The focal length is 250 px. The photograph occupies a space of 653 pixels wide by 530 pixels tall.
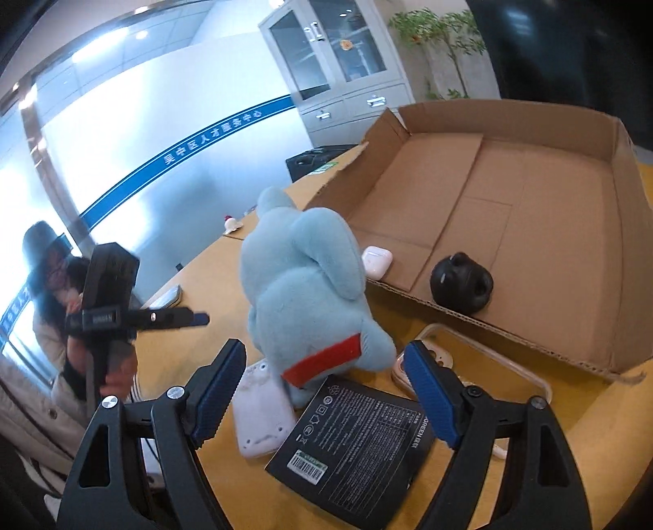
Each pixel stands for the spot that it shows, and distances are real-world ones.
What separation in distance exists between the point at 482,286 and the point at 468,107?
1.135ft

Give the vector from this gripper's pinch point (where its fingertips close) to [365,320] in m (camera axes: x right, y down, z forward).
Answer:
(0.030, 0.001, 0.049)

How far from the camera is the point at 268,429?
187 mm

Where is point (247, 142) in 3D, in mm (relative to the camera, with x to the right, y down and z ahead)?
(-465, -788, 1381)

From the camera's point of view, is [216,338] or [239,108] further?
[239,108]

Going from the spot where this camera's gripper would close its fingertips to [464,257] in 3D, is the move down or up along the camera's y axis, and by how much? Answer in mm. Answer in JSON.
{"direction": "up", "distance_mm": 47}

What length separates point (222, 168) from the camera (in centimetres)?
134.6

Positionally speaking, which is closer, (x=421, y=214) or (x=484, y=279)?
(x=484, y=279)

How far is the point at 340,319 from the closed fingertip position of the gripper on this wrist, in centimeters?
4.9

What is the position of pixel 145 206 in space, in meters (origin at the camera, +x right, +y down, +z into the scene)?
(-0.975, -0.346, 1.103)

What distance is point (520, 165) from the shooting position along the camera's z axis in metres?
0.279

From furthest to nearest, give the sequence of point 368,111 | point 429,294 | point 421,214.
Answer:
point 368,111 → point 421,214 → point 429,294

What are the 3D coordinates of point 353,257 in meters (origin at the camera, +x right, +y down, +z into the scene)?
(0.023, -0.008, 0.183)

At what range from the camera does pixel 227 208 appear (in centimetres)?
147.1

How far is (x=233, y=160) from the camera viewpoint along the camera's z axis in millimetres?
1367

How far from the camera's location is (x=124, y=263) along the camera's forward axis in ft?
0.775

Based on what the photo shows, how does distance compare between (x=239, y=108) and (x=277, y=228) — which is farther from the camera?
(x=239, y=108)

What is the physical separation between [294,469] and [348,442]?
44 millimetres

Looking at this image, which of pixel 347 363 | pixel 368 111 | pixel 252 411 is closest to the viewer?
pixel 347 363

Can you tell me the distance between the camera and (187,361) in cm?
34.1

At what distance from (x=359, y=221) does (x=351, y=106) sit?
3.786 ft

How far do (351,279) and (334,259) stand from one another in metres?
0.019

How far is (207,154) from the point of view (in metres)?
1.249

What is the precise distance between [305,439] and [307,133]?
179.9cm

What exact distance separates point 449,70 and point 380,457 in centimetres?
162.6

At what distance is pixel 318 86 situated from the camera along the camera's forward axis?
1.247 metres

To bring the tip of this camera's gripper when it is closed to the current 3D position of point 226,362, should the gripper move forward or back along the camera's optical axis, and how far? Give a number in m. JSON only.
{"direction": "back", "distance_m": 0.036}
